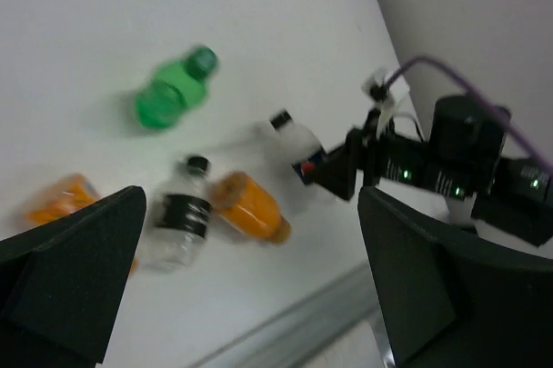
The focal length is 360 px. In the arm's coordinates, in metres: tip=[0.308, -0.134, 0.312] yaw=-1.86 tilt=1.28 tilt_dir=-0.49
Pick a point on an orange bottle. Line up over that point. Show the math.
Orange bottle: at (240, 200)
Going straight down, the gripper lands at: (110, 245)
Gap right in the image ≈ 0.131 m
Gap up in the image ≈ 0.056 m
Image right, in the arm's axes = (cos(yaw), sin(yaw)) = (cos(-1.86), sin(-1.86)) = (-0.285, -0.958)
Image up, in the arm's axes = (-sin(yaw), cos(yaw)) = (0.958, -0.285)
Move = gap right * image right + gap up * image up = 0.131 * (-0.285, -0.958) + 0.056 * (0.958, -0.285) = (0.016, -0.141) m
Goal = tip + move = (0.308, -0.134) + (0.016, -0.141) = (0.324, -0.275) m
Distance to move = sqrt(0.016^2 + (-0.141)^2) = 0.142 m
Already lined up (within 0.02 m)? 0.142 >= 0.02, so no
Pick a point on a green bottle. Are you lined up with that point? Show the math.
Green bottle: at (175, 90)
Going straight down, the gripper lands at: (110, 245)
Gap right in the image ≈ 0.025 m
Gap up in the image ≈ 0.150 m
Image right, in the arm's axes = (cos(yaw), sin(yaw)) = (cos(-1.86), sin(-1.86)) = (-0.285, -0.958)
Image up, in the arm's axes = (-sin(yaw), cos(yaw)) = (0.958, -0.285)
Move = gap right * image right + gap up * image up = 0.025 * (-0.285, -0.958) + 0.150 * (0.958, -0.285) = (0.137, -0.067) m
Goal = tip + move = (0.308, -0.134) + (0.137, -0.067) = (0.445, -0.201) m
Distance to move = sqrt(0.137^2 + (-0.067)^2) = 0.153 m
Lined up (within 0.02 m)? 0.153 >= 0.02, so no
